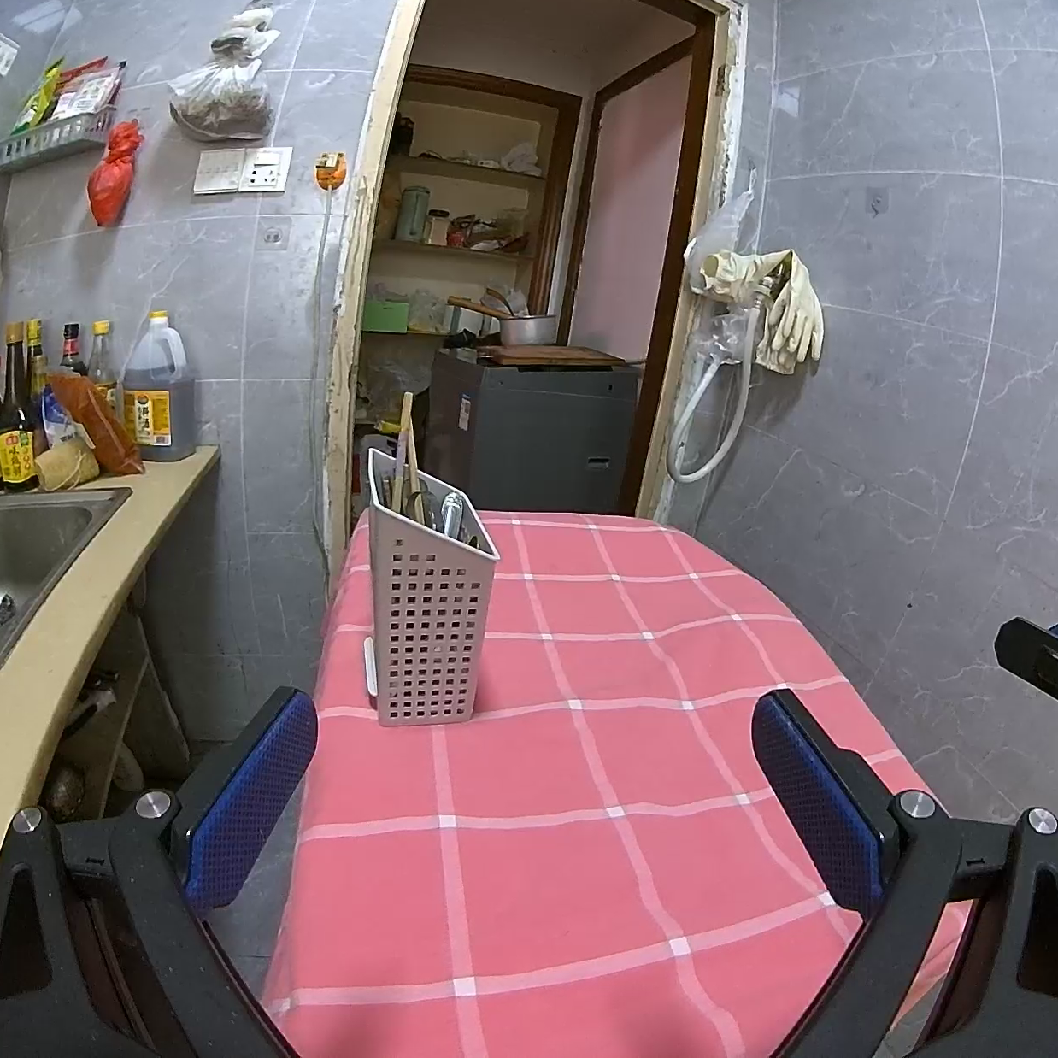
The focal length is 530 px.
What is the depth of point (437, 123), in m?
1.701
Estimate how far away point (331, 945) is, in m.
0.181
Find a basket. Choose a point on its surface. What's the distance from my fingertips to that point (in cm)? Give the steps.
Where the fingertips would meet: pixel (534, 679), depth ≈ 13.1 cm
Basket: pixel (432, 585), depth ≈ 31.0 cm
Forward = object depth − fingertip depth = 31.0 − 13.1 = 17.9 cm
Right of the fingertips ≈ -6.2 cm
Down from the fingertips ≈ -0.9 cm
Distance = √(forward² + right² + down²) = √(17.9² + (-6.2)² + (-0.9)²) = 19.0 cm
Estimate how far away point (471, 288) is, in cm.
211.0
